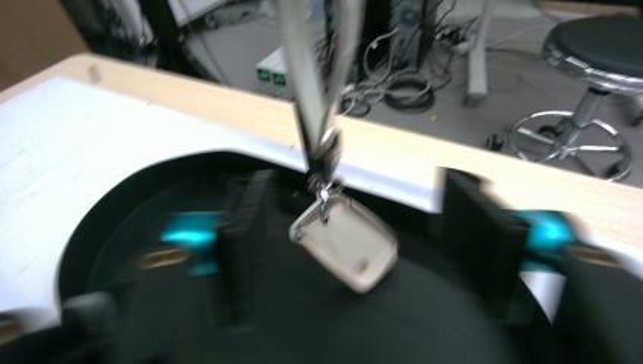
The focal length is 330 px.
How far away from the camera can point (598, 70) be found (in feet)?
2.340

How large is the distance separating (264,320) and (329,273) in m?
0.050

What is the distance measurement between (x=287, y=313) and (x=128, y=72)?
0.430 meters

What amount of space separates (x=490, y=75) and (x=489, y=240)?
5.619 feet

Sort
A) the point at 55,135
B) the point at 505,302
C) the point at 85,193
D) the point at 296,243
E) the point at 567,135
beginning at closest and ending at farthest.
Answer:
the point at 505,302 → the point at 296,243 → the point at 85,193 → the point at 55,135 → the point at 567,135

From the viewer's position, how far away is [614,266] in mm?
63

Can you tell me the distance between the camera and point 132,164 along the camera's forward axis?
0.303 m

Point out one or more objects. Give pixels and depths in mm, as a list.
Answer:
- small beige tag (345, 241): 213 mm

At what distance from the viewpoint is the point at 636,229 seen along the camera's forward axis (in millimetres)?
236

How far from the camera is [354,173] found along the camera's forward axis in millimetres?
268

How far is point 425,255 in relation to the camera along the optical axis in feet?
0.718

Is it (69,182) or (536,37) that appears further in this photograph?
(536,37)

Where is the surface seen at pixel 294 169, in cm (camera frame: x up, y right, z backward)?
(1.0, -1.9, -25.2)

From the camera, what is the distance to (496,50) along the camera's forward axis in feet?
5.487

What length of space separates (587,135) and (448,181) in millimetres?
1408

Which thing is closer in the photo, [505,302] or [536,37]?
[505,302]

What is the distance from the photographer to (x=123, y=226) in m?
0.252

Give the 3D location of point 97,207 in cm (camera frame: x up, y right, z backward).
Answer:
(-1.7, -16.1, -23.6)
